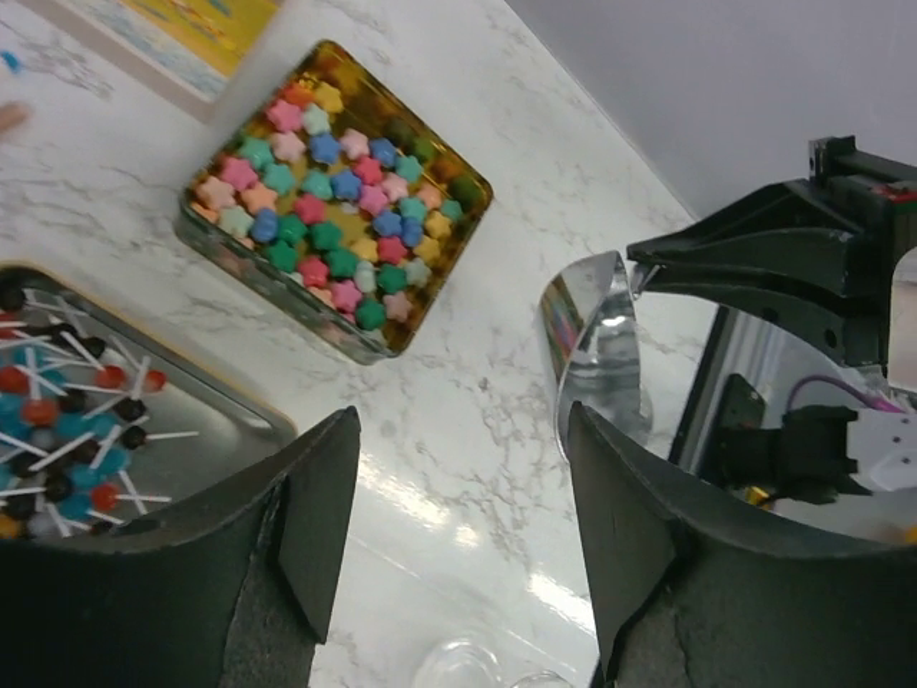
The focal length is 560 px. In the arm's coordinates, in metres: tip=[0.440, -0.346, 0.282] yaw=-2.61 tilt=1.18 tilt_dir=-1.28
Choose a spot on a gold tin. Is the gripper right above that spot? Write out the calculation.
Gold tin: pixel (374, 111)
Where the gripper would land: (260, 456)
Gap right in the picture ≈ 0.058 m
Gap up in the picture ≈ 0.266 m
Picture right, in the arm's axes = (cos(yaw), sin(yaw)) = (cos(-2.61), sin(-2.61)) = (-0.862, -0.507)
Picture up, in the arm's axes = (-sin(yaw), cos(yaw)) = (0.507, -0.862)
Move = gap right × picture right + gap up × picture up = 0.058 × (-0.862, -0.507) + 0.266 × (0.507, -0.862) = (0.085, -0.259) m
Goal = tip + move = (0.440, -0.346) + (0.085, -0.259) = (0.525, -0.605) m
Length of the move = √(0.085² + (-0.259)²) = 0.273 m
Lined up (within 0.02 m)? 0.273 ≥ 0.02, so no
